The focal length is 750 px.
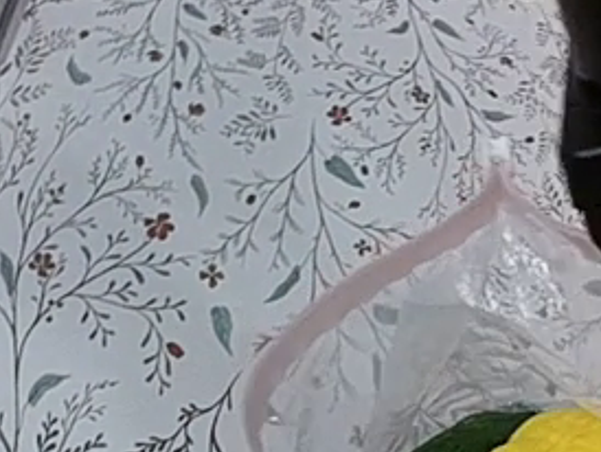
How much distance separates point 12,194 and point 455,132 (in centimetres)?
32.8

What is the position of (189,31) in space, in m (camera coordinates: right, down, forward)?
(-0.085, -0.148, 0.554)

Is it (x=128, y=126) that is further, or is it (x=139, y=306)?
(x=128, y=126)

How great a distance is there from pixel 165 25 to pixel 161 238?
0.610 feet

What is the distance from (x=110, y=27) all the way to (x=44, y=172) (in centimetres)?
13.8

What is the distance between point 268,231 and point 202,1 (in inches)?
8.38

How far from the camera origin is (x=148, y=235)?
460mm

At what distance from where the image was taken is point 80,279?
43.4 centimetres

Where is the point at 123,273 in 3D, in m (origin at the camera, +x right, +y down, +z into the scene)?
(-0.107, 0.028, 0.443)

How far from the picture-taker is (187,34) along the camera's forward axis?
21.76 inches

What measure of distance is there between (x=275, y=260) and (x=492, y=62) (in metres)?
0.286

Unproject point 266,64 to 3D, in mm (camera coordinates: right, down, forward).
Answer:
(-26, -121, 555)

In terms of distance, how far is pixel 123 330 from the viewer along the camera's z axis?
16.75 inches

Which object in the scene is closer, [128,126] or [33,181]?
[33,181]

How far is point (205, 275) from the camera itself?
45.6 cm

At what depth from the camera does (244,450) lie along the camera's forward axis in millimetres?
409

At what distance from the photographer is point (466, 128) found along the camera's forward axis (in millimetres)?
574

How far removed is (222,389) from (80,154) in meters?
0.181

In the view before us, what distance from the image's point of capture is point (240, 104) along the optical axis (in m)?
0.529

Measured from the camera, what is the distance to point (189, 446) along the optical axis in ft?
1.314
